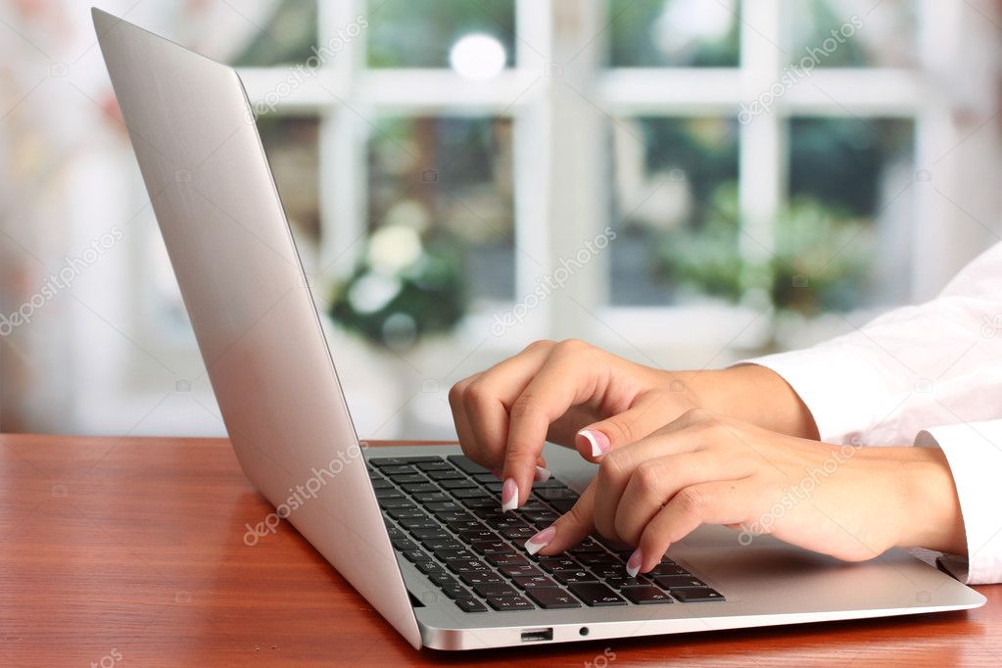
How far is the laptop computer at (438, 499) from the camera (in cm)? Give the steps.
Endpoints: (89, 12), (948, 612)
Physical size ≈ 40.1 cm
Apparent size = √((948 − 89)² + (612 − 12)²) = 1048 px
Focal length ≈ 2880 px
Distance = focal length × physical size ÷ apparent size = 2880 × 40.1 ÷ 1048 = 110.2 cm
